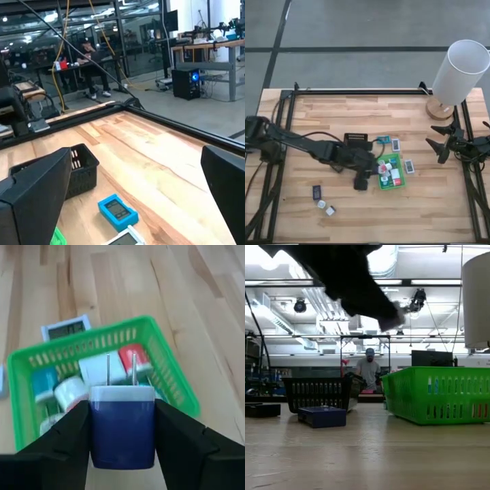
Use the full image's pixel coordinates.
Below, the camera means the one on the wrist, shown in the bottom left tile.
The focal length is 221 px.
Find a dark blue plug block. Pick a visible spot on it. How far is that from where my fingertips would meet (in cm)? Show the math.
Where the fingertips would meet: pixel (123, 408), depth ≈ 11.0 cm
Dark blue plug block: pixel (122, 428), depth ≈ 8.6 cm
Forward = object depth - fingertip depth = 8.6 - 11.0 = -2.4 cm
Right of the fingertips ≈ -0.2 cm
Down from the fingertips ≈ 0.4 cm
Distance = sqrt(forward^2 + right^2 + down^2) = sqrt((-2.4)^2 + (-0.2)^2 + 0.4^2) = 2.4 cm
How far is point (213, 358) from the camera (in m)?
0.260
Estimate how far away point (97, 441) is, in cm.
8.7
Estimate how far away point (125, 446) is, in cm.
8.5
